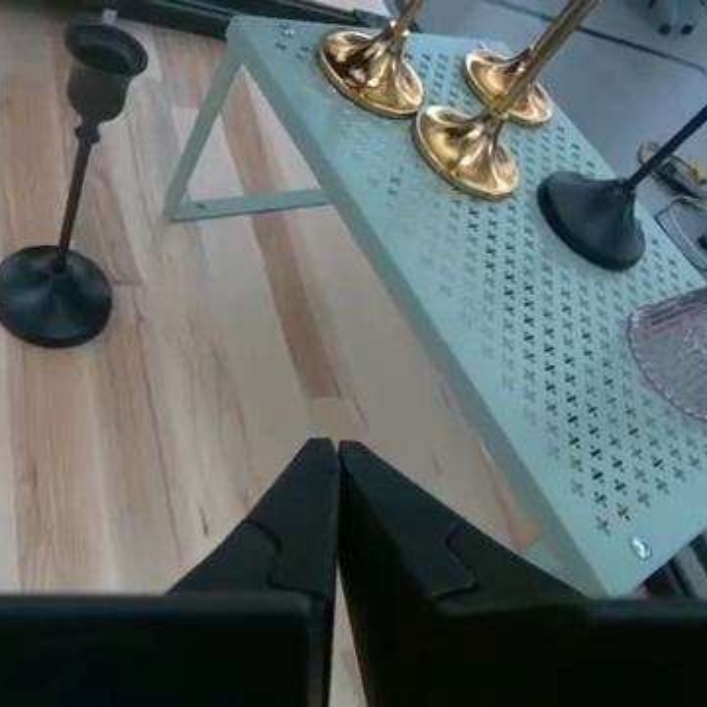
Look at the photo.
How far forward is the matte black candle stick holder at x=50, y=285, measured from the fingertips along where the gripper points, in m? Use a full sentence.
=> The forward offset of the matte black candle stick holder at x=50, y=285 from the gripper's fingertips along the gripper's pointing direction is 0.253m.
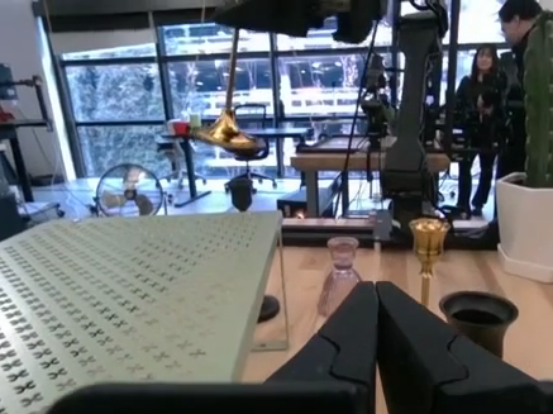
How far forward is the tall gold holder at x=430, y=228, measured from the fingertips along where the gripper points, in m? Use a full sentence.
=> The forward offset of the tall gold holder at x=430, y=228 from the gripper's fingertips along the gripper's pointing direction is 0.229m.
